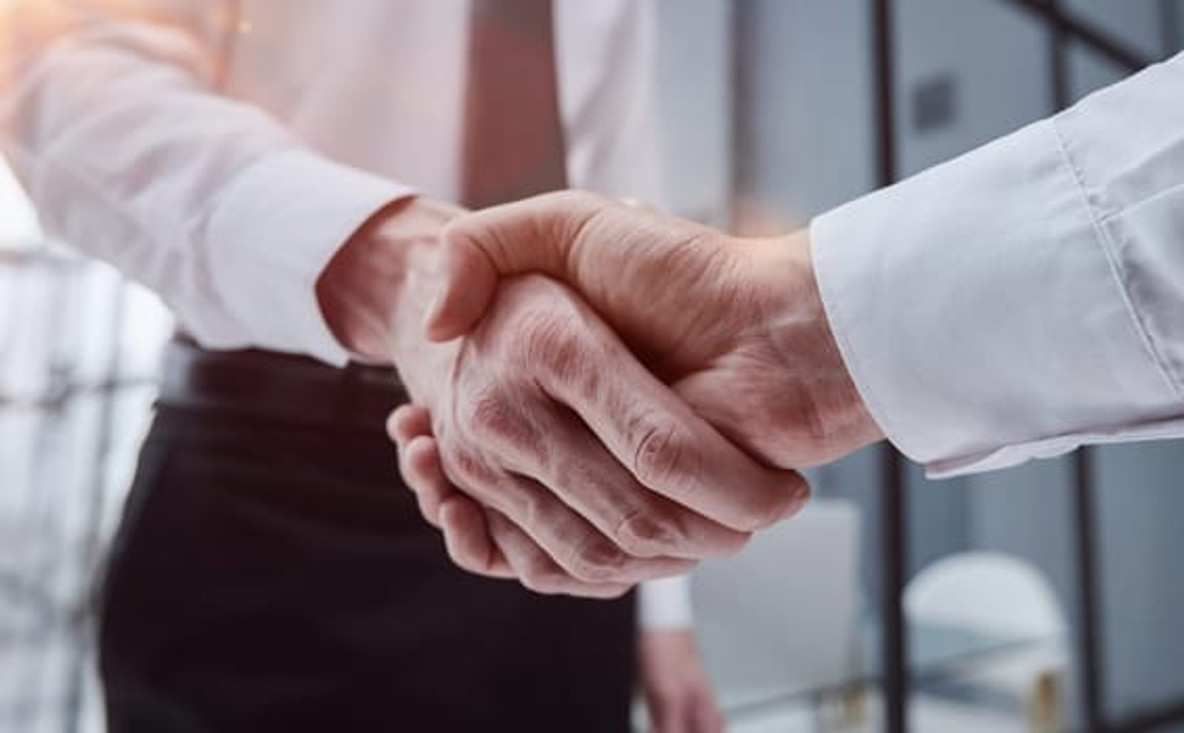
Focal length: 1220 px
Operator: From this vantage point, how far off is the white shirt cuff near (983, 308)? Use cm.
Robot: Somewhere near 35.1 cm.
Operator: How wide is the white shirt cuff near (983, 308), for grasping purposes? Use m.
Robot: About 0.093 m across.
